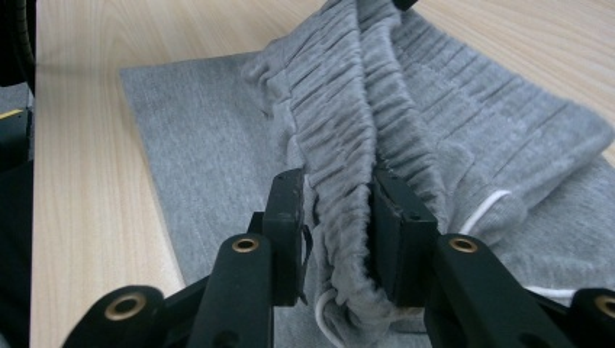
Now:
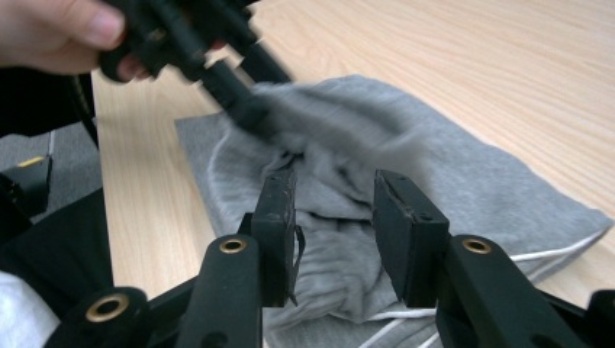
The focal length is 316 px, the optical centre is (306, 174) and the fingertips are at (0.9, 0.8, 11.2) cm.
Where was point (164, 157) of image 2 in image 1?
[113, 115]
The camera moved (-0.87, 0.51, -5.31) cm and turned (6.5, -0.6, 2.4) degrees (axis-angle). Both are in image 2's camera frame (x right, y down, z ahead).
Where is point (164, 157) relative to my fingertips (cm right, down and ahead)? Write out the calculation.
In image 1: (113, 115)
Lens distortion: small
Corrected for the turn = (113, 115) rotated by (-6.5, 0.6, -2.4) degrees = (118, 160)
Shift in x = 118 - 164 = -46 px
Pixels from centre = 118 - 306 = -188 px
Depth = (focal length × move right - pixels from centre × move ahead) / shift = (316 × (-0.87) - (-188) × (-5.31)) / (-46) = (-274.92 - 998.28) / (-46) = -1273.2 / (-46) = 27.7 cm
Right of the camera = (x - centre x) × depth / focal length = (164 - 306) × 27.7 / 316 = -12.4 cm
Down from the camera = (y - centre y) × depth / focal length = (157 - 174) × 27.7 / 316 = -1.5 cm
Offset = (right, down, depth) - fingertips = (-12.4, -1.5, 27.7) - (0.9, 0.8, 11.2) = (-13.3, -2.3, 16.5) cm
If I closed now, would that point be between the fingertips? no
